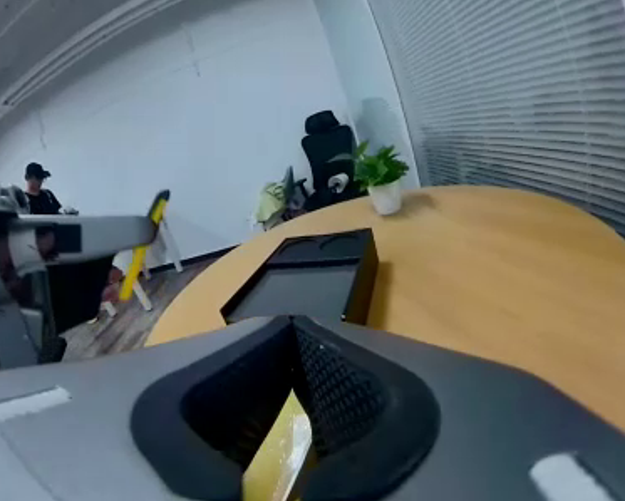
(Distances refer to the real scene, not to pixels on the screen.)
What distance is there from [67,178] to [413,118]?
393.5 cm

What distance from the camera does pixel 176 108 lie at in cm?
218.1

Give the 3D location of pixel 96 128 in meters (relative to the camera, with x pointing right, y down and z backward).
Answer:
(-2.605, -1.317, -2.175)

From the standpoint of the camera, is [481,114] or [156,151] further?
[156,151]

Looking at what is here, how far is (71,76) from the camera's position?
185.2cm

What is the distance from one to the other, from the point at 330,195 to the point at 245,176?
3.287 feet

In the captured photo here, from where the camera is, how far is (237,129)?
2.32 meters

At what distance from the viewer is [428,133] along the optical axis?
1026 mm

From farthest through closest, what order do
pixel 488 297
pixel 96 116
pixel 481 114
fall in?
1. pixel 96 116
2. pixel 481 114
3. pixel 488 297

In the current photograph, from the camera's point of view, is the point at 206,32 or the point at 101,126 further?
the point at 101,126

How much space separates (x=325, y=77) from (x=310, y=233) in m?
2.12

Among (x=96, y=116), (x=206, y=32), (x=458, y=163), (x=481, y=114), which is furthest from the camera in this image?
(x=96, y=116)

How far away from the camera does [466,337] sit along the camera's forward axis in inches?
12.37

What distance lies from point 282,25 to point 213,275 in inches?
101.49

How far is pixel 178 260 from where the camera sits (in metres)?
2.81

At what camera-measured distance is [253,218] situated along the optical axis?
2.21 m

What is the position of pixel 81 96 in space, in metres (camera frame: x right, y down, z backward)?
(-2.852, -1.705, -1.985)

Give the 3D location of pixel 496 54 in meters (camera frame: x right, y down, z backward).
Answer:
(0.520, -0.490, -0.470)

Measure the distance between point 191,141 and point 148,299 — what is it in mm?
1716

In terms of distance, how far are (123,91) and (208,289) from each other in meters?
2.96

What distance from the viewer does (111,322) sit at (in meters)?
2.08

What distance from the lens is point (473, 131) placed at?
736 mm
